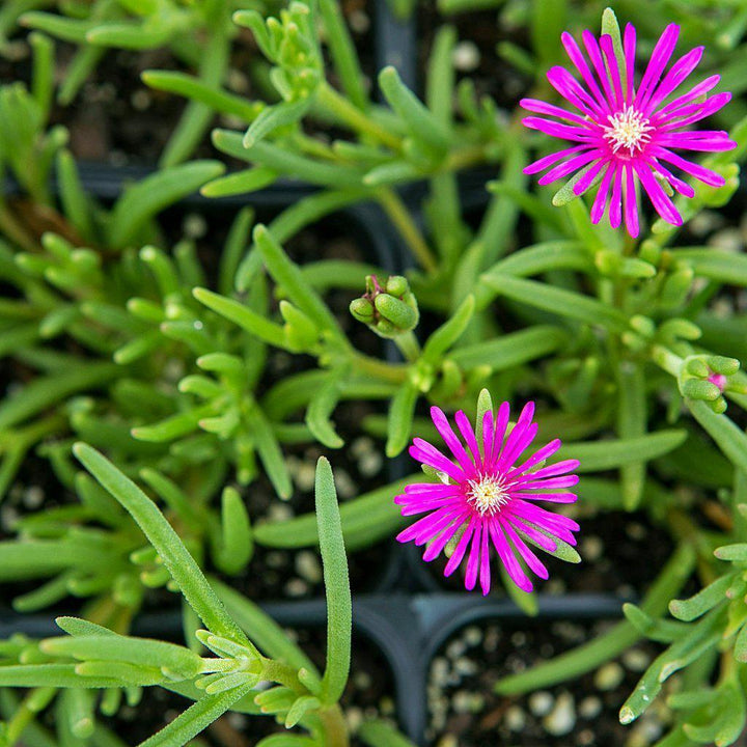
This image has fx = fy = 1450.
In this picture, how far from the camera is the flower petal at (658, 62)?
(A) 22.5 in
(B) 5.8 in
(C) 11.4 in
(C) 11.4 in

